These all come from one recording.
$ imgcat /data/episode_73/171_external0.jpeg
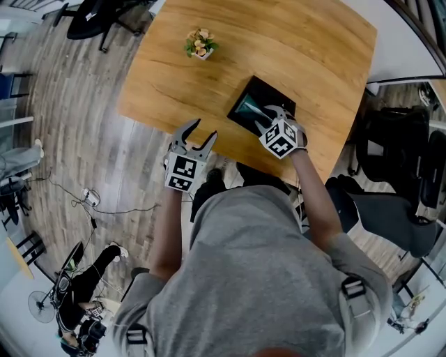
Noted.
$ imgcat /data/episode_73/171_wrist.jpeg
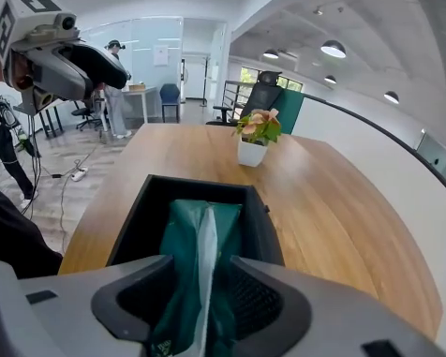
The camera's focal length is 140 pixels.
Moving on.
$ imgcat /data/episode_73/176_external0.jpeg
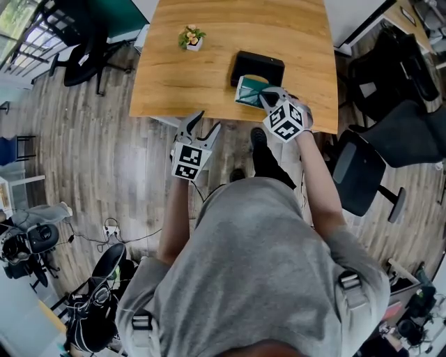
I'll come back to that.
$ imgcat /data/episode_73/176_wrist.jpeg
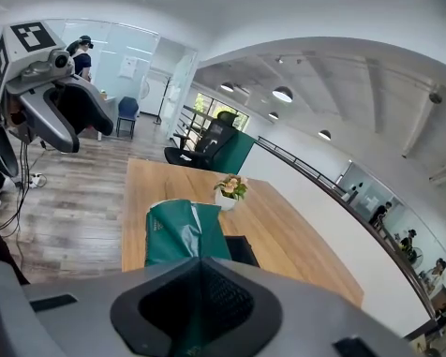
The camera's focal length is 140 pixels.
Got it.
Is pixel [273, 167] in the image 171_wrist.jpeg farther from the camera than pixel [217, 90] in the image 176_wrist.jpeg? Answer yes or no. no
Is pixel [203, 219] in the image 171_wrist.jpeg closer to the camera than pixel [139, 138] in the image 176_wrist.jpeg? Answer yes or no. yes
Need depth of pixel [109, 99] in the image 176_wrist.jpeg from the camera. 194.7 centimetres
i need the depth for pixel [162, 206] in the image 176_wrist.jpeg 13.1 centimetres
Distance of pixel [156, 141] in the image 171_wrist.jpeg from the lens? 41.8 centimetres
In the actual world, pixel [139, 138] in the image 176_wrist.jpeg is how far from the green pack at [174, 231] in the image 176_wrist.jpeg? 343.7 centimetres
